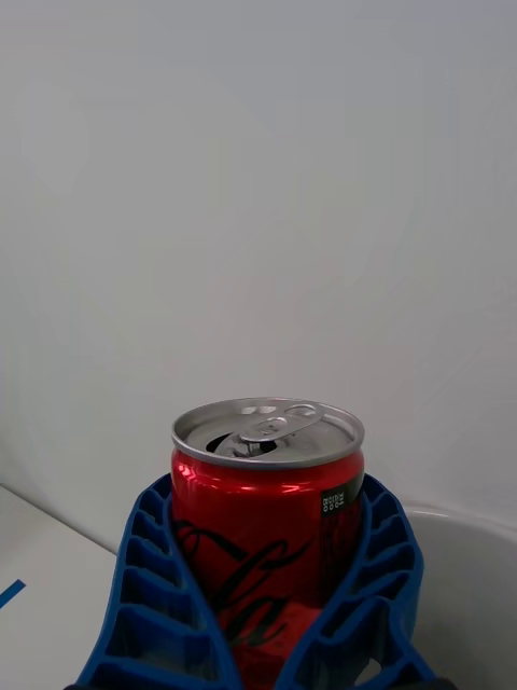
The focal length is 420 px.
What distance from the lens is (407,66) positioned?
5.88 inches

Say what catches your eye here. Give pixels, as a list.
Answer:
- red can [268,507]

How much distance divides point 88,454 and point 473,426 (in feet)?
1.20

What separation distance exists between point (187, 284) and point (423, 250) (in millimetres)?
132

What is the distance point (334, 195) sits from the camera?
0.18 metres

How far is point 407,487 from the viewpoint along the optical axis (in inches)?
8.92

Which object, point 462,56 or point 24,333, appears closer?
point 462,56

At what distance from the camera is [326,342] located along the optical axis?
215mm

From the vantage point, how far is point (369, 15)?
0.15 meters

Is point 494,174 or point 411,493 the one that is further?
point 411,493

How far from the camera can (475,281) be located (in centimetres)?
16.6

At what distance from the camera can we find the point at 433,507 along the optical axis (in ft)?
0.73

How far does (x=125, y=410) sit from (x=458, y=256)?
0.28m

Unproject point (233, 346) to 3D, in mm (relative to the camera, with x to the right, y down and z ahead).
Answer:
(-14, 0, 249)

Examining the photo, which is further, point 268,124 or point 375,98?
point 268,124

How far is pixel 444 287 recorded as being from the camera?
6.81 inches

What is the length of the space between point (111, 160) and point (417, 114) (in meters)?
0.17

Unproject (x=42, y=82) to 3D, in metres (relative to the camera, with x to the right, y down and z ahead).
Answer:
(-0.128, -0.157, 0.249)
